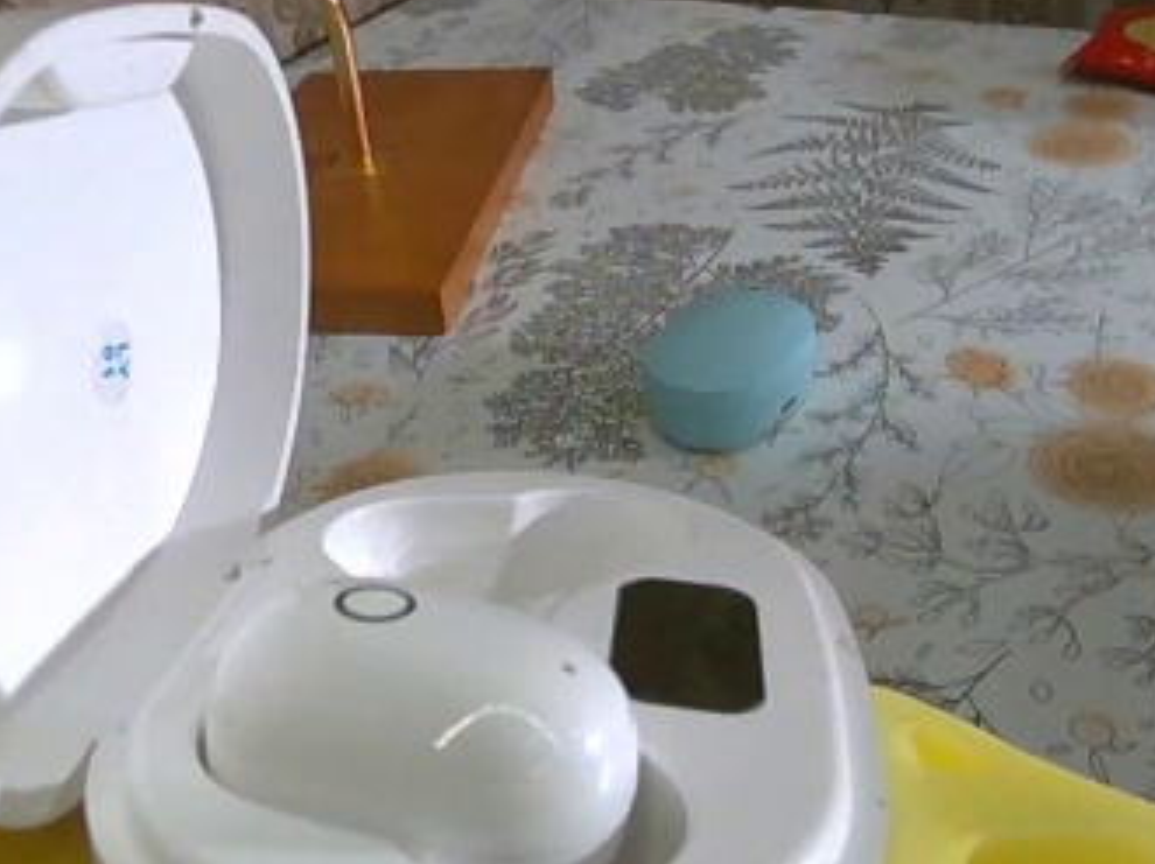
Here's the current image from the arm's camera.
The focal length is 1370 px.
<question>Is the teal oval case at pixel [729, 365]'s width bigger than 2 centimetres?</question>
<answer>yes</answer>
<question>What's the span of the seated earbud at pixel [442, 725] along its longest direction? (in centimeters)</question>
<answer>2</answer>
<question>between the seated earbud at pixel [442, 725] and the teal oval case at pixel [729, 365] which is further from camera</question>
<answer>teal oval case</answer>
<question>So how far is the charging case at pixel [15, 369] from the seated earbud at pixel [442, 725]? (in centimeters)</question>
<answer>3</answer>
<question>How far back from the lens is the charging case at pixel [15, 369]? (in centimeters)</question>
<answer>8</answer>
